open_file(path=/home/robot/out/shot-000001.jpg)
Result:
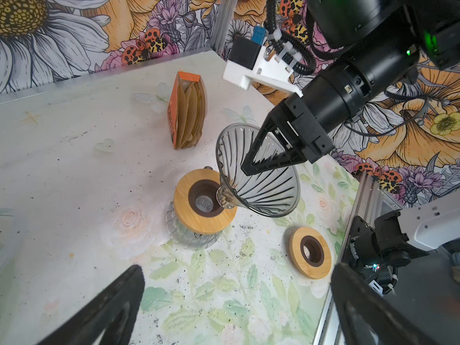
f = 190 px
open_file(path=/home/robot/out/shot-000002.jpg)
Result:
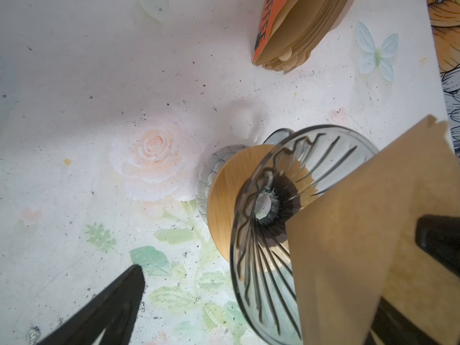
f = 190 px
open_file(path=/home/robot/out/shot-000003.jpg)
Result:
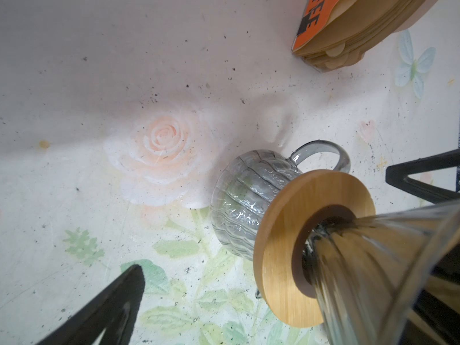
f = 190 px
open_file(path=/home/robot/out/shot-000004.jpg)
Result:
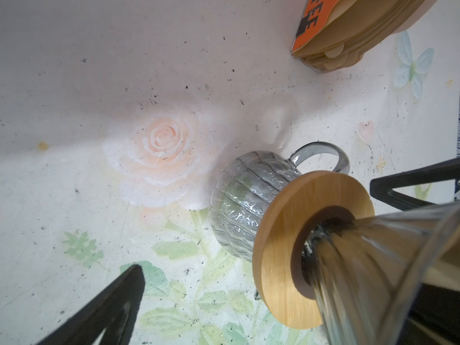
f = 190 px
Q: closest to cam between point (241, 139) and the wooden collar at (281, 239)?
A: wooden collar at (281, 239)
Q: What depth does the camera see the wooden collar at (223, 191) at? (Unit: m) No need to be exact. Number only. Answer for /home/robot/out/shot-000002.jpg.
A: 0.15
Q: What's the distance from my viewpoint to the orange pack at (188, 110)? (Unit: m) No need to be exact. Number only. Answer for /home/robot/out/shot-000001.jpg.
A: 0.43
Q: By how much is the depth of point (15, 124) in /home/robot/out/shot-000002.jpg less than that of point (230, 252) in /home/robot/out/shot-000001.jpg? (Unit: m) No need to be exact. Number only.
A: 0.18
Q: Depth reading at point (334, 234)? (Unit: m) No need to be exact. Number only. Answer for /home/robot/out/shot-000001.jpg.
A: 0.50
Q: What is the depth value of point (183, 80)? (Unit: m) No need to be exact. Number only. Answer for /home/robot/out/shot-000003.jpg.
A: 0.18
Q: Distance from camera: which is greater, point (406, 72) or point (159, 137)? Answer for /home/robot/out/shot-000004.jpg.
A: point (406, 72)
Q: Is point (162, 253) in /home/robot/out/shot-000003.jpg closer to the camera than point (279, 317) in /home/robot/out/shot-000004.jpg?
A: No
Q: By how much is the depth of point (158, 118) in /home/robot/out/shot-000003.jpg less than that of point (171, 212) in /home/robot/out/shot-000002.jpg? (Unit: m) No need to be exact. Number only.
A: 0.06
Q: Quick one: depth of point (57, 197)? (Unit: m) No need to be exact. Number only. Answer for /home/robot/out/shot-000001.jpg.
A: 0.34
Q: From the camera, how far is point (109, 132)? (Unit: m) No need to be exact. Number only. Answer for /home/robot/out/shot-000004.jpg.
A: 0.17
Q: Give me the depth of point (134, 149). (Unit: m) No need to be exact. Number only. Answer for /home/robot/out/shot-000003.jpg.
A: 0.18
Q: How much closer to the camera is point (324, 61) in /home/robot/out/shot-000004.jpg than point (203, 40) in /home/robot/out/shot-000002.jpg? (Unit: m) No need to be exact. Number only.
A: 0.03
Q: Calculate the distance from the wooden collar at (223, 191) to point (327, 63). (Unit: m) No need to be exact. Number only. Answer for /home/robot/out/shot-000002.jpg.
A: 0.28
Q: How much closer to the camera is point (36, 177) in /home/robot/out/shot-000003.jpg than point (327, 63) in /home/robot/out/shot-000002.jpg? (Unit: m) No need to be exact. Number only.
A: 0.14
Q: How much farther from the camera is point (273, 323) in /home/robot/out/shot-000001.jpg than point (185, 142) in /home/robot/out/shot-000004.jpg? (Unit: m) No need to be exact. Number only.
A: 0.16
